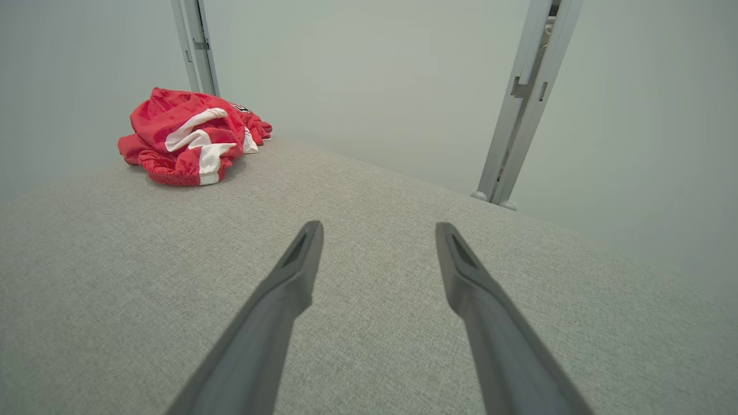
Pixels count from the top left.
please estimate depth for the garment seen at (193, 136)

15.0 inches.

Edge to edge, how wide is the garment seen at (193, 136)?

6.5 inches.

